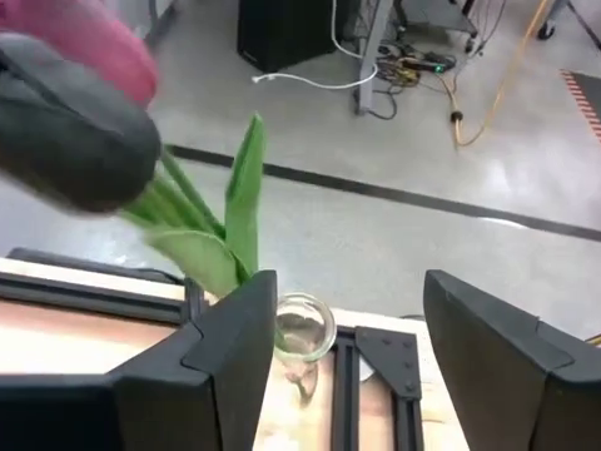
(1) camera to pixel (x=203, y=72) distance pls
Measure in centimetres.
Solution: Approximately 209.6 centimetres
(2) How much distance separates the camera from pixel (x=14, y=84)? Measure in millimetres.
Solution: Approximately 98 millimetres
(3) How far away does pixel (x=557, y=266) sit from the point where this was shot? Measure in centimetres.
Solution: Approximately 160.7 centimetres
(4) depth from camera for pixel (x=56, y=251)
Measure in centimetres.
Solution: Approximately 133.7 centimetres
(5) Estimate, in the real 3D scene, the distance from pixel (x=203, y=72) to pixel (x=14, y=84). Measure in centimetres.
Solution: Approximately 217.7 centimetres
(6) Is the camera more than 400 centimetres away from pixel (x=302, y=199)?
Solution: No
